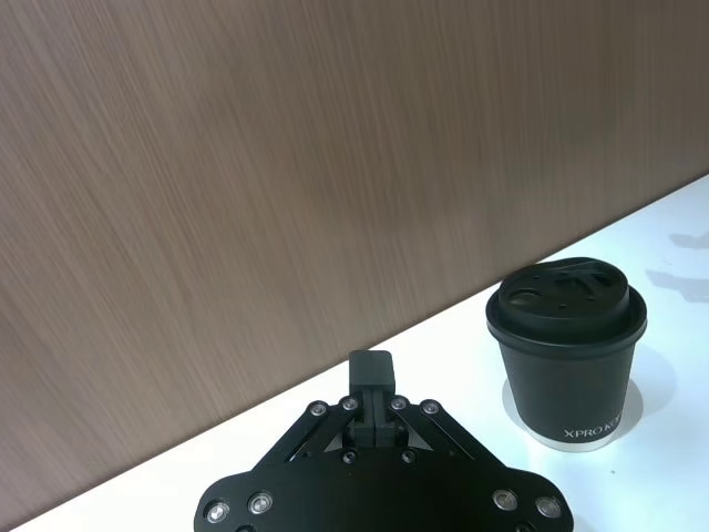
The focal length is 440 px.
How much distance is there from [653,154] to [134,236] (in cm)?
59.7

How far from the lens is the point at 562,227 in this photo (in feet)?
1.68

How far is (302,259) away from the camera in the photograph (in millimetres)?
385

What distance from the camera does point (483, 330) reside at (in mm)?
420

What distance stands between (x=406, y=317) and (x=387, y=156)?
164mm

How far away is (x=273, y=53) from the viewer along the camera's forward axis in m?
0.33

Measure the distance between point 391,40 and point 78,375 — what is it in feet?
1.20

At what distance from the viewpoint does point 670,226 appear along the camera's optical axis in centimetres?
49.8

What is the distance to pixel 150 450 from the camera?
1.234 feet

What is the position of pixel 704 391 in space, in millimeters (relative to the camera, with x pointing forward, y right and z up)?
(295, 240, -85)

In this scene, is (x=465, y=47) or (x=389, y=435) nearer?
(x=389, y=435)

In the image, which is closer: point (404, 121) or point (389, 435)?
point (389, 435)

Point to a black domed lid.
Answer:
(568, 298)

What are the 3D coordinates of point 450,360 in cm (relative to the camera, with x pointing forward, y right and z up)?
(39.4, 8.7, -8.3)

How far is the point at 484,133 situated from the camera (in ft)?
1.40

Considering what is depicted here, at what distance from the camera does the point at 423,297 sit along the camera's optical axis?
0.45 m

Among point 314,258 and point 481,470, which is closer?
point 481,470

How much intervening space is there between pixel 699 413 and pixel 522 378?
0.13 meters
